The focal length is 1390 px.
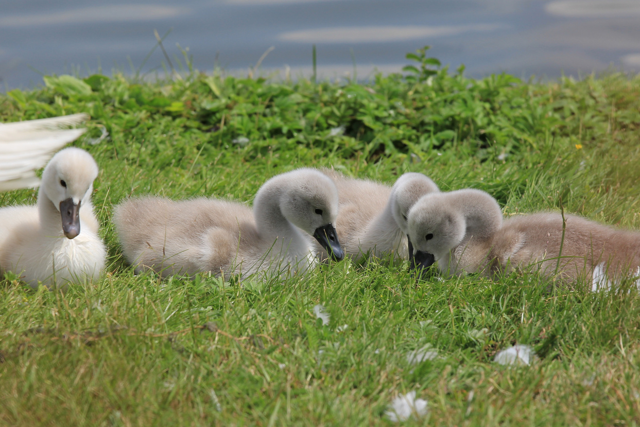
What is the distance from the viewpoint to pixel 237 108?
11693mm

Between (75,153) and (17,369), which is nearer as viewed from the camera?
(17,369)

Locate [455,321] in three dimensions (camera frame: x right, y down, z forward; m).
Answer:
(0.61, 0.49, 6.25)

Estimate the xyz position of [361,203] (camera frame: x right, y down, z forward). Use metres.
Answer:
(0.25, -0.06, 8.35)

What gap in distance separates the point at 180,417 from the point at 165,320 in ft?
4.04

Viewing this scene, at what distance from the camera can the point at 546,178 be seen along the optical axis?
9.46 metres

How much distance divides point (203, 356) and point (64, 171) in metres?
1.38

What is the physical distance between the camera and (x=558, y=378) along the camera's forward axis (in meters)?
5.16

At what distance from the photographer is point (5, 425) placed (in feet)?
14.8

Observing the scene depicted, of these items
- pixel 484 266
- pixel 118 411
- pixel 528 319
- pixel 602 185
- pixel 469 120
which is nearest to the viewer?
pixel 118 411

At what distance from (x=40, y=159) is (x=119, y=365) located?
79 cm

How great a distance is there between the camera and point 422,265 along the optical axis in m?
7.34

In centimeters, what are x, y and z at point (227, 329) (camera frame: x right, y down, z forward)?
(-38, 48, 565)

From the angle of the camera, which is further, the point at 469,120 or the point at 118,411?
the point at 469,120

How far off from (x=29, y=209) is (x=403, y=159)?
4.30m

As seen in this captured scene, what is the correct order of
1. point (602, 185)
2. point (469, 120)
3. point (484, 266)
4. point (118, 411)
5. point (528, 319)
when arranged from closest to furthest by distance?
1. point (118, 411)
2. point (528, 319)
3. point (484, 266)
4. point (602, 185)
5. point (469, 120)

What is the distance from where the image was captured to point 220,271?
7031mm

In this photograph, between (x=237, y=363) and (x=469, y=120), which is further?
(x=469, y=120)

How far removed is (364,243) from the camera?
313 inches

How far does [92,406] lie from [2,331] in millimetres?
913

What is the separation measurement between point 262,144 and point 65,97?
2.30 m

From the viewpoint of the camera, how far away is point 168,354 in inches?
205

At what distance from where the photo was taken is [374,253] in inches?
311
